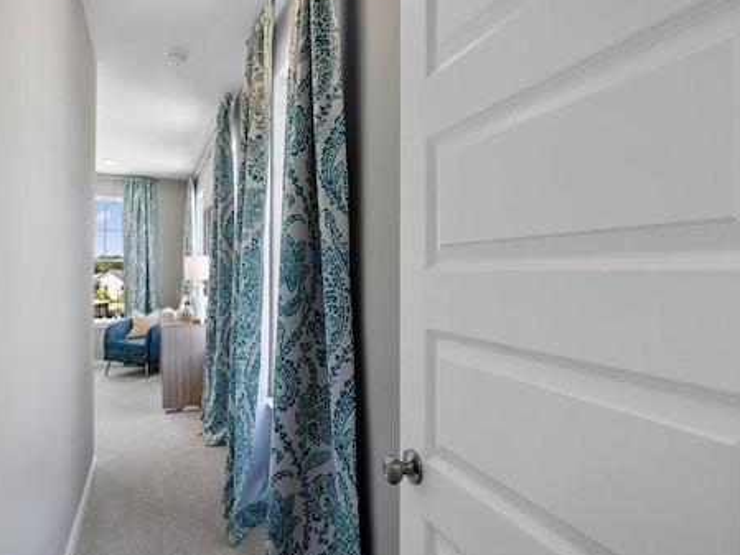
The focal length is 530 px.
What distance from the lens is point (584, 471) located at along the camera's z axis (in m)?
0.65

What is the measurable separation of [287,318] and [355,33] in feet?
3.05

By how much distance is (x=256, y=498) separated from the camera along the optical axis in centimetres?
246

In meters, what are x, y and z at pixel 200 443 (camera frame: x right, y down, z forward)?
(-1.27, 1.24, 3.82)

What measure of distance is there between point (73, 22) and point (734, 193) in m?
2.76

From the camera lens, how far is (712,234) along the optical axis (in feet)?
1.71

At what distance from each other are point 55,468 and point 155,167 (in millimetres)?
5504

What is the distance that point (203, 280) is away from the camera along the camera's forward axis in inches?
207

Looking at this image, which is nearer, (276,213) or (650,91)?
(650,91)

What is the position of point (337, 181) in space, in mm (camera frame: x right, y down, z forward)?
(-103, -286, 1605)

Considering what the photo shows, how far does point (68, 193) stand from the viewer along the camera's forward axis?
7.60ft

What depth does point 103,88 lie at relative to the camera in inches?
154

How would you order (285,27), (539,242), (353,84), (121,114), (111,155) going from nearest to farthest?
(539,242)
(353,84)
(285,27)
(121,114)
(111,155)

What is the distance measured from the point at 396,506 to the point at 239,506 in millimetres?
1321

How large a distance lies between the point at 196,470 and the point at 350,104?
2.63m

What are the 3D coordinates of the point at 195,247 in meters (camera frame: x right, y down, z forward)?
(-2.43, -0.41, 7.22)

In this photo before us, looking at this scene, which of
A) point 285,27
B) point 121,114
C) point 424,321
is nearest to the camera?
point 424,321

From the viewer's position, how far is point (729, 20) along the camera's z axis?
520 mm

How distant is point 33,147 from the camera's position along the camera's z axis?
162cm

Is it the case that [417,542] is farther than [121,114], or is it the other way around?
[121,114]

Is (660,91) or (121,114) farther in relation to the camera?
(121,114)

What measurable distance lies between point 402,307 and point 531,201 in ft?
1.31

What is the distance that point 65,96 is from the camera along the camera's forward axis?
7.17 ft
